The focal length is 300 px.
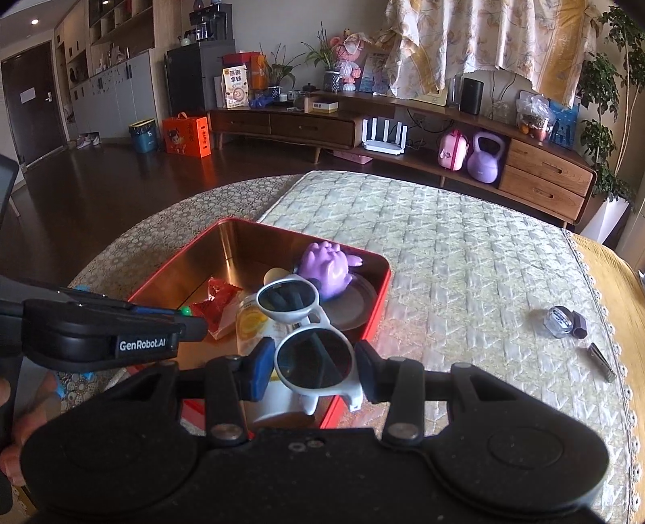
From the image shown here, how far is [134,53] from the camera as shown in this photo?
2036mm

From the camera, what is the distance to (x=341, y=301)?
24.3 centimetres

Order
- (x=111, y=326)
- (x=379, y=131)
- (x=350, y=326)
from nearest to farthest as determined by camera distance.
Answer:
(x=111, y=326)
(x=350, y=326)
(x=379, y=131)

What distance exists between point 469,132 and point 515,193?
407 mm

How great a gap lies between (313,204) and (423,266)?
0.192m

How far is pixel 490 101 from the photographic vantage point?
1.321 meters

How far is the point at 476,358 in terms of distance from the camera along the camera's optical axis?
24.6 centimetres

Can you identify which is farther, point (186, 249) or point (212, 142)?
point (212, 142)

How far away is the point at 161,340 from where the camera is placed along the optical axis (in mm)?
131

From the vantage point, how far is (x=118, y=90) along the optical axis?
2.196 metres

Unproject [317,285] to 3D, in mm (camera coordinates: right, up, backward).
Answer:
(0, -8, -231)

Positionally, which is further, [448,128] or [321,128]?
[321,128]

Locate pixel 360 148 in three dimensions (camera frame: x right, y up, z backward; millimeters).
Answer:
(253, 730, -1623)

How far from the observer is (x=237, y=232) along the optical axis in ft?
1.023

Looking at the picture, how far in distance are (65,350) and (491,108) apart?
77.35 inches

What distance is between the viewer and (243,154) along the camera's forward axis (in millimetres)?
2004

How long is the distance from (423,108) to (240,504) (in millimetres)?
1715

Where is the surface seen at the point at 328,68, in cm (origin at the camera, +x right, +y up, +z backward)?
(7.4, 124.0, -149.9)

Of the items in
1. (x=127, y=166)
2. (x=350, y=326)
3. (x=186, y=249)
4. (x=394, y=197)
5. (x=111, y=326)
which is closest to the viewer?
(x=111, y=326)

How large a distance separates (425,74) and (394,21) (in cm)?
35.6

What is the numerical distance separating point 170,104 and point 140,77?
50.4cm

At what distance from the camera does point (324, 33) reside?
4.882 ft

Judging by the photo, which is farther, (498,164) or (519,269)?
(498,164)
